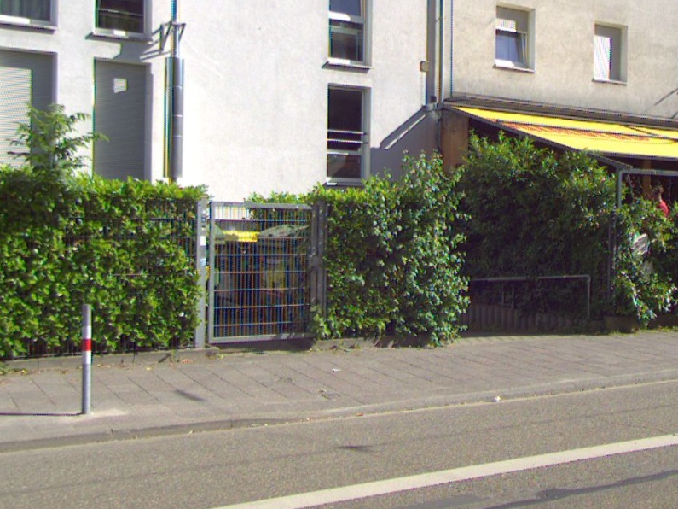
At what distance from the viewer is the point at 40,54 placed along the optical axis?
568 inches

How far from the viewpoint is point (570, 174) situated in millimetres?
13275

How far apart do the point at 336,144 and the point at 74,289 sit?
41.0ft

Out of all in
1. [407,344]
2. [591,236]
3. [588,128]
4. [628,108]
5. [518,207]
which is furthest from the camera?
[628,108]

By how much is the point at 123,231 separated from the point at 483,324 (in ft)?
23.9

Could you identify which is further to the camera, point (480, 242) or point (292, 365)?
point (480, 242)

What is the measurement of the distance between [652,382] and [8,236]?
6.97m

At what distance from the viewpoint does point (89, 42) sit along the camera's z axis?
48.0ft

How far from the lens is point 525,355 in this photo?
10466 millimetres

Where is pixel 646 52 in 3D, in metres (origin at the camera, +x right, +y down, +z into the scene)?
(8.10, -5.10, 21.63)

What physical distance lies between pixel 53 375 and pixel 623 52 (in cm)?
1741

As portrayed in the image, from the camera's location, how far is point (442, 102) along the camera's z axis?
17332mm

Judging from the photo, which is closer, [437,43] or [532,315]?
[532,315]

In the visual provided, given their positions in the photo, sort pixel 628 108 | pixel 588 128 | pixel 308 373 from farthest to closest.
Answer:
pixel 628 108 → pixel 588 128 → pixel 308 373

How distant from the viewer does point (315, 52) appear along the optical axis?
55.3 feet

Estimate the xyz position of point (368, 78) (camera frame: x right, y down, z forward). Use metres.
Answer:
(0.63, -3.54, 17.49)

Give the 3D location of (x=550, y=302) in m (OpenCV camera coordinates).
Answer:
(3.60, 0.79, 14.19)

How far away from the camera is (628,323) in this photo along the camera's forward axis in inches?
517

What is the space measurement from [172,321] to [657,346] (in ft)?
21.1

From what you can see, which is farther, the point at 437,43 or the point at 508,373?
the point at 437,43

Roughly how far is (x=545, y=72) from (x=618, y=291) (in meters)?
8.22

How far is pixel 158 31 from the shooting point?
15.3 metres

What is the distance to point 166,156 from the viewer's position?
1490cm
